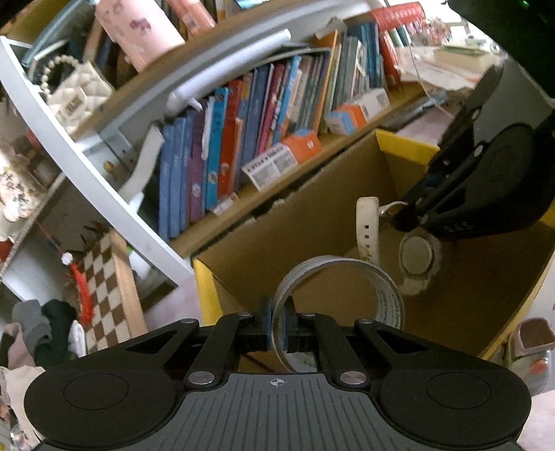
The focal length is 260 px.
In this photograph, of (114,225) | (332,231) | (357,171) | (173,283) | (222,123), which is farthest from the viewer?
(173,283)

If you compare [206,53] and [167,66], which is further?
[206,53]

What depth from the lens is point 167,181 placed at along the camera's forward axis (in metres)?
0.449

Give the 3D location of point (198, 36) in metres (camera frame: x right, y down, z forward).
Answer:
(-0.121, -0.309, 0.290)

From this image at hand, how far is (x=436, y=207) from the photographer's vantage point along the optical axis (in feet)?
0.377

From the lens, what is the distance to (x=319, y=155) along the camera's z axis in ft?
1.487

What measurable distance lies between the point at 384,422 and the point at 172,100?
0.387 meters

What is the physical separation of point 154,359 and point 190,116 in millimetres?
448

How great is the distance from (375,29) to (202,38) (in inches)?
15.66

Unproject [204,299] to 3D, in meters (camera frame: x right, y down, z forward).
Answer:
(-0.061, 0.049, 0.202)

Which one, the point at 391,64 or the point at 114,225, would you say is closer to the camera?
the point at 114,225

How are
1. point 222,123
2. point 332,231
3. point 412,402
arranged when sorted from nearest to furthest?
point 412,402 < point 332,231 < point 222,123

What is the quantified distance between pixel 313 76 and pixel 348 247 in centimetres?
36.1

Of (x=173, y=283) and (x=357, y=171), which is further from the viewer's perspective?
(x=173, y=283)

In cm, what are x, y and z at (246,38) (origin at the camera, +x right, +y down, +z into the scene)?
(-6.4, -40.0, 39.9)

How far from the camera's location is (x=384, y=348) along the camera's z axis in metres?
0.069

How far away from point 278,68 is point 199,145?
0.208 meters

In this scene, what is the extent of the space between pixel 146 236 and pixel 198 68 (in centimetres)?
35.1

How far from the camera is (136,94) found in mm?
339

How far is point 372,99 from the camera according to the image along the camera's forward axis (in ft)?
1.459

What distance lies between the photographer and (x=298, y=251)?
28.3cm

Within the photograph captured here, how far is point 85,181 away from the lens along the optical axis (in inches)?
12.28

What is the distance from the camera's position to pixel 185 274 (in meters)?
0.453
